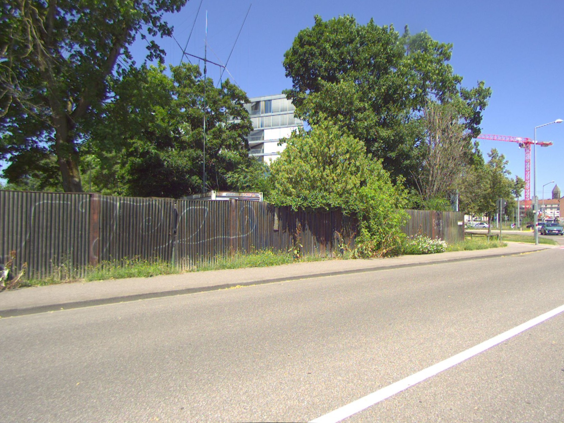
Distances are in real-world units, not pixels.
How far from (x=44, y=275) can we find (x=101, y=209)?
6.31ft

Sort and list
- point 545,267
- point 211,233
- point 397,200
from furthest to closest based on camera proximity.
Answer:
point 397,200 > point 545,267 > point 211,233

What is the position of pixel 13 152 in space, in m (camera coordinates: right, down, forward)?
(-13.17, -2.78, 16.81)

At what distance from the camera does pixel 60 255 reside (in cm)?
811

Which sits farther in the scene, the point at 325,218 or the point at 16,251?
the point at 325,218

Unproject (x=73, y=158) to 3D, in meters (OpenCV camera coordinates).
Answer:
(-9.96, -2.46, 16.44)

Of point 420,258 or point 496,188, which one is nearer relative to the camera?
point 420,258

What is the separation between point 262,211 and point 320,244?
9.75ft

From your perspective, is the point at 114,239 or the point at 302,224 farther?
the point at 302,224

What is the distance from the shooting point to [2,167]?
683 inches

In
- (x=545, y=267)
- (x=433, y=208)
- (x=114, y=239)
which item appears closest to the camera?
(x=114, y=239)

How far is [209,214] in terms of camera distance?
10532 mm

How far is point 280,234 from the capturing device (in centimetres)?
1234

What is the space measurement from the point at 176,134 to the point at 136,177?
5.02 meters

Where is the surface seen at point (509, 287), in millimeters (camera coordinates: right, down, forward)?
(5089, 1637, 7854)

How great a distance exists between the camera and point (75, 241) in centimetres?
838

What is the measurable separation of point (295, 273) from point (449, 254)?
27.8ft

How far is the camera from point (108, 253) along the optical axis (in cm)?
884

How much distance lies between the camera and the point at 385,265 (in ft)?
38.4

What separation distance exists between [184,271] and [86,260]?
2.38 m

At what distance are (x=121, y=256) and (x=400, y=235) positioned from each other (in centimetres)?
1096

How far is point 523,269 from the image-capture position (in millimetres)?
11029

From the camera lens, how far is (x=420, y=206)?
21.2m
